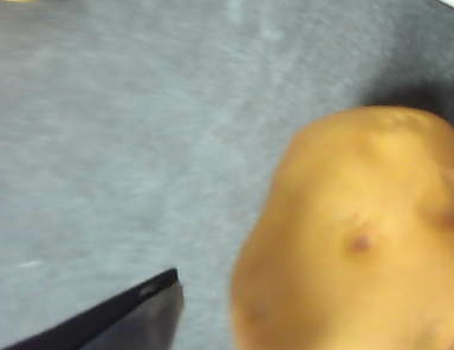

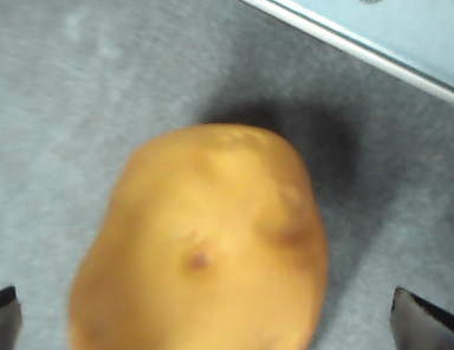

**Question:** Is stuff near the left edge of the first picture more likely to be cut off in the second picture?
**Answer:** Yes

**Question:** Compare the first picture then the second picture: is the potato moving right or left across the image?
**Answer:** Left

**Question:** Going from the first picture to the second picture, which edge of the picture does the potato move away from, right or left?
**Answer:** Right

